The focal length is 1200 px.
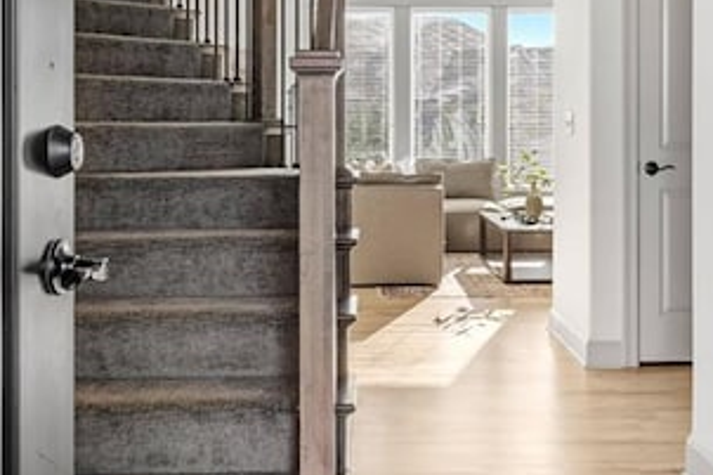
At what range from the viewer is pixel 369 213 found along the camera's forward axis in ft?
28.0

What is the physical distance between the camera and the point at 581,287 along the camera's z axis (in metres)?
5.91

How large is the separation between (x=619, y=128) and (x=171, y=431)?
307 centimetres

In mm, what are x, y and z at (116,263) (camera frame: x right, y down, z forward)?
(-768, 79, 4003)

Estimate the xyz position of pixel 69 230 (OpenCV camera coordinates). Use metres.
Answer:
(-0.39, -0.01, 1.70)

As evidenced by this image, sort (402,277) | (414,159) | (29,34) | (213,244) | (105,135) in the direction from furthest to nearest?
(414,159), (402,277), (105,135), (213,244), (29,34)

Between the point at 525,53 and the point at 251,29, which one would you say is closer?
the point at 251,29

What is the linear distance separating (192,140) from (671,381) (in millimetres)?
2401

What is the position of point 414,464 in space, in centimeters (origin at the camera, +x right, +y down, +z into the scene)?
(20, 76, 414)

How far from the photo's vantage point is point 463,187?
11.3 metres

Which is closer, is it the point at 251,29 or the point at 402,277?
the point at 251,29

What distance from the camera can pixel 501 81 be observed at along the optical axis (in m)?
12.2

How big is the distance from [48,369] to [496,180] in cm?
1010

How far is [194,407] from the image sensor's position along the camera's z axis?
343 cm

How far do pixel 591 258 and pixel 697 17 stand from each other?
206 cm

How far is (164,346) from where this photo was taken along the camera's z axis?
3767mm

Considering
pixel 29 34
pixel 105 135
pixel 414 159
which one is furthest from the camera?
pixel 414 159

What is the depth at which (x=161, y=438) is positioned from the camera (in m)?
3.46

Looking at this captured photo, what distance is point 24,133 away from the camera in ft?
4.94

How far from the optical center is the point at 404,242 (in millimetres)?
8532

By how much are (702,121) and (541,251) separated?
5.12m

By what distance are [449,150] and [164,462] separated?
904 cm

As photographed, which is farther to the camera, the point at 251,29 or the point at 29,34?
the point at 251,29
